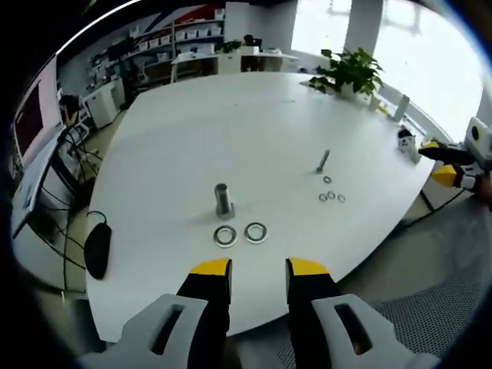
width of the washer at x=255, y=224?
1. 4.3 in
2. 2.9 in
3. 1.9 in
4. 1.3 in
4.
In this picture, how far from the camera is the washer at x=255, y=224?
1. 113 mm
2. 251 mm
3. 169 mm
2.
